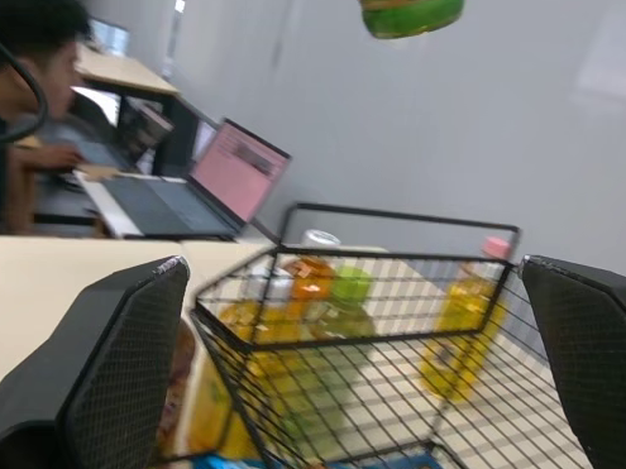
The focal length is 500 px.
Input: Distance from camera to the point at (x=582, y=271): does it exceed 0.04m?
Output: yes
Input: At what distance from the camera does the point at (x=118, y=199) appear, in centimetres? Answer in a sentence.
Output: The point at (x=118, y=199) lies at roughly 111.1cm from the camera.
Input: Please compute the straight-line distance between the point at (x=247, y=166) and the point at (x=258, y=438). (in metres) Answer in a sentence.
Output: The distance separating the point at (x=247, y=166) and the point at (x=258, y=438) is roughly 1.040m.
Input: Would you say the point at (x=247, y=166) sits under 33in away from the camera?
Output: no
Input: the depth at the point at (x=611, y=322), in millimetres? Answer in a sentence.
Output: The camera sees the point at (x=611, y=322) at a depth of 73mm.
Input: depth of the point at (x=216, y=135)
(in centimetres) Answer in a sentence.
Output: In camera coordinates, the point at (x=216, y=135) has a depth of 128.6cm.
